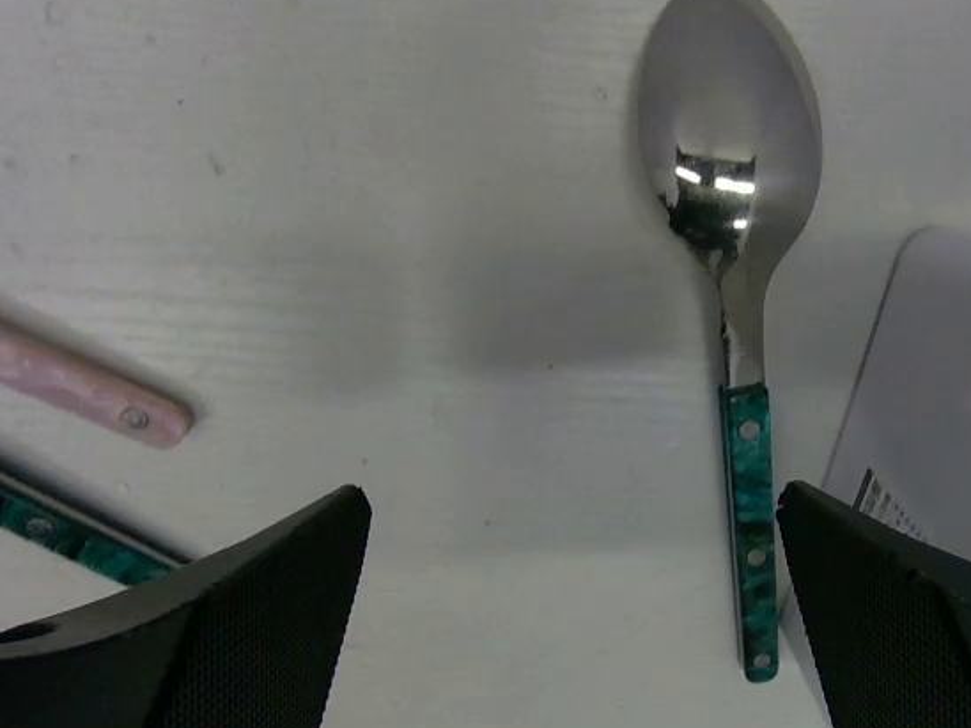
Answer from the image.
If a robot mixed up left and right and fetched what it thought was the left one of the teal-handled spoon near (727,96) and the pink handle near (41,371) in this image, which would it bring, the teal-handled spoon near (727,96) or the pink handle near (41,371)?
the teal-handled spoon
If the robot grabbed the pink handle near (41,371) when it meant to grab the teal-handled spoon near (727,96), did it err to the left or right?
left
